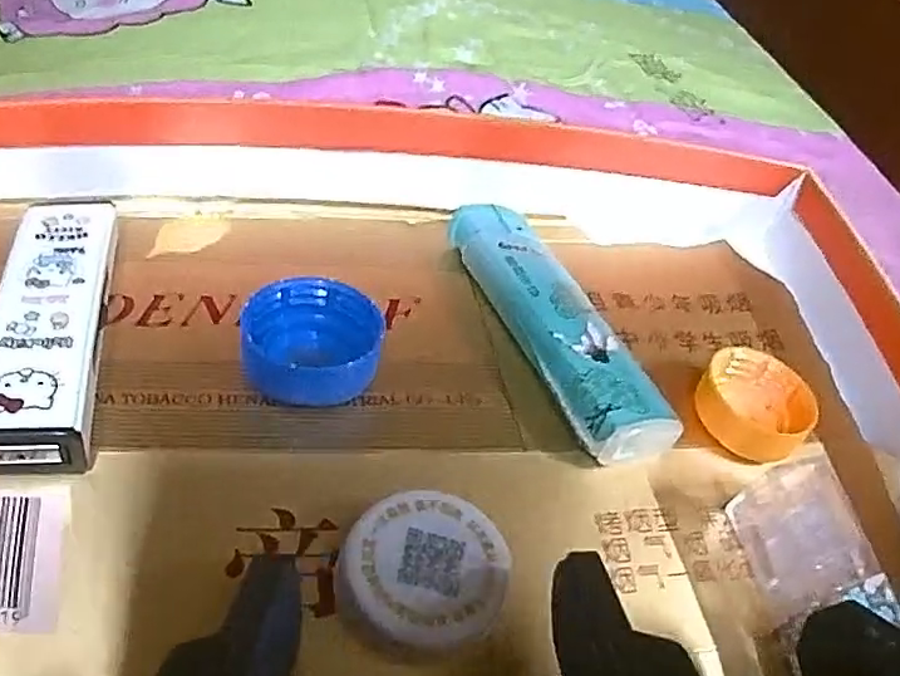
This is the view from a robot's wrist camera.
If a cloth were dragged sideways across the view toward the right, which would be the final one it met, the orange cap at column 751, row 400 or the blue cap at column 311, row 338? Format: JSON
Answer:
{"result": "the orange cap"}
Wedging a spacer between the orange cap at column 751, row 400 and the white cap at column 423, row 571, should it be placed just left or right of the orange cap at column 751, row 400 in the image? Format: JSON
Answer:
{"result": "left"}
